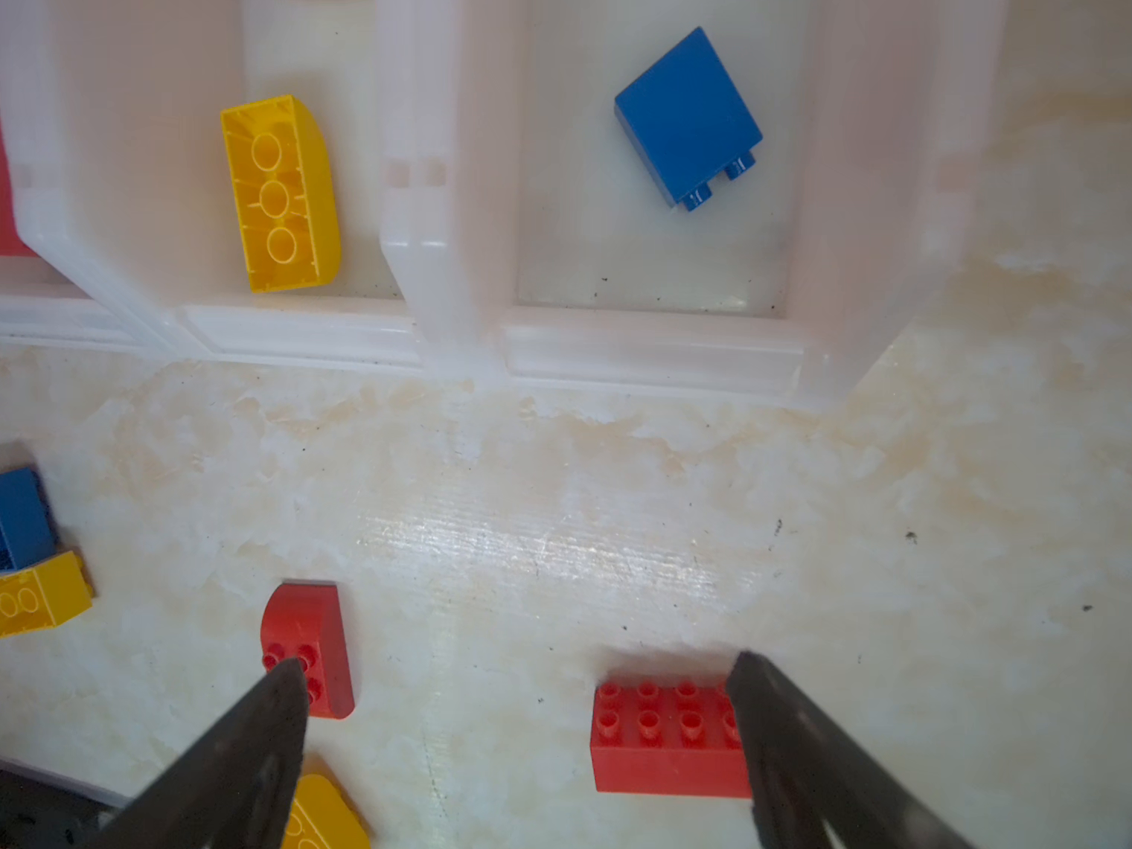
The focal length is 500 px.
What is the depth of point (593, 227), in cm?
18.9
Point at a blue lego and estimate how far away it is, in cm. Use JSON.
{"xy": [688, 116], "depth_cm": 16.2}
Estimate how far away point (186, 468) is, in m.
0.254
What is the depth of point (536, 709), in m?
0.234
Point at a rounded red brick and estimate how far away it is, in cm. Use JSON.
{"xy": [312, 629], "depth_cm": 23.3}
